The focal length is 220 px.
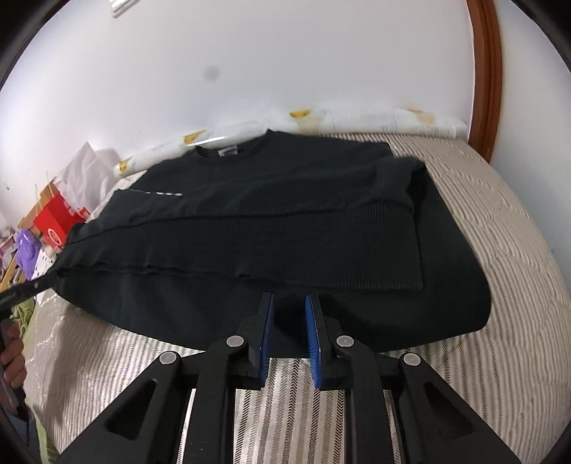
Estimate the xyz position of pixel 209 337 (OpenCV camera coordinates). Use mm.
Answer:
(-54, 64, 133)

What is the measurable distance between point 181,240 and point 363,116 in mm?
382

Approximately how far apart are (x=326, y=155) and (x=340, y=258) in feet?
0.673

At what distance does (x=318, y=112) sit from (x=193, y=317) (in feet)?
1.354

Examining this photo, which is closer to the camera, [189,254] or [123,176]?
[189,254]

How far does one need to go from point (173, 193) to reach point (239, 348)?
0.306 meters

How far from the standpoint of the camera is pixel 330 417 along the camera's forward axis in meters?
0.110

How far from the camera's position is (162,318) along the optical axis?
0.483 ft

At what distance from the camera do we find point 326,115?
1.218 feet

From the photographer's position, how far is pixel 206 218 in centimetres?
18.3

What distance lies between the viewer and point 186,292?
0.503ft

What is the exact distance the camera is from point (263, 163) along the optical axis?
0.318 m

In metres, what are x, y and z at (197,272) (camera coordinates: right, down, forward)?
(-0.070, 0.023, 0.158)

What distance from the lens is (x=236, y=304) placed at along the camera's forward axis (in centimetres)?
14.2

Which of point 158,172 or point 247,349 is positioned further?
point 158,172

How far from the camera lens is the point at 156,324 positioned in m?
0.147

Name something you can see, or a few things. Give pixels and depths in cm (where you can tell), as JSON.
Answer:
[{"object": "black sweatshirt", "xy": [272, 227], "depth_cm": 17.0}, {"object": "grey-and-white striped quilt", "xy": [499, 227]}]

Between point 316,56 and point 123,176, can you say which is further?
point 123,176
